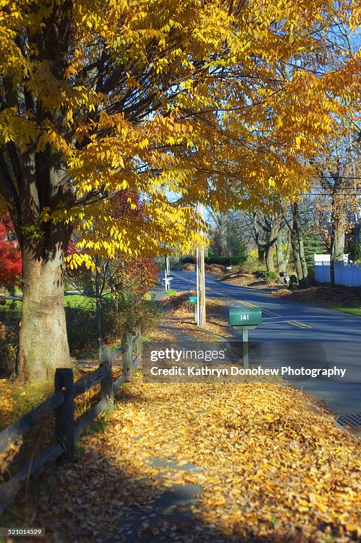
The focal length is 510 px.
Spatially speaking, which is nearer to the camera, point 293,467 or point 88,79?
point 293,467

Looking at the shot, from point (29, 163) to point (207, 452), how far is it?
5237 millimetres

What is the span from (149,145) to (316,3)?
3562 millimetres

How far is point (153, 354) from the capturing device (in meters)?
12.4

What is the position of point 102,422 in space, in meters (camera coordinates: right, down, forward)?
(-0.98, 1.89, 6.43)

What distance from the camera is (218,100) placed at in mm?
9195

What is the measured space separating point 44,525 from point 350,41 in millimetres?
25406

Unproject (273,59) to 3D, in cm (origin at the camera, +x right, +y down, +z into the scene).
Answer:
(155, -352, 851)

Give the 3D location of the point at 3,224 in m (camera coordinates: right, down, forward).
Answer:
(-6.10, -1.64, 17.73)

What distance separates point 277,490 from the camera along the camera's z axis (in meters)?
4.65

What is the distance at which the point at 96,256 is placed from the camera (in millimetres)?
13758

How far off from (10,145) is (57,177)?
952mm

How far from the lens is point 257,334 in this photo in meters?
17.1

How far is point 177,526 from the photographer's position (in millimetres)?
4020

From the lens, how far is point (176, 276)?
66.9 meters

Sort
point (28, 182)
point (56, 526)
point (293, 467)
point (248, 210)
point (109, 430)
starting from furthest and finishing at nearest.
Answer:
1. point (248, 210)
2. point (28, 182)
3. point (109, 430)
4. point (293, 467)
5. point (56, 526)

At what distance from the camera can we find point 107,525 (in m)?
4.02

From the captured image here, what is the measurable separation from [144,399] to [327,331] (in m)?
11.2

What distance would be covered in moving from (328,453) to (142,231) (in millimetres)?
4590

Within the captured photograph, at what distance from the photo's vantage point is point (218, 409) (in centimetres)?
726

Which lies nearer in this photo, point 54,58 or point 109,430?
point 109,430

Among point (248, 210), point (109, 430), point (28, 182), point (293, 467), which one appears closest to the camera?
point (293, 467)

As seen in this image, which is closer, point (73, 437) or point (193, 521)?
point (193, 521)
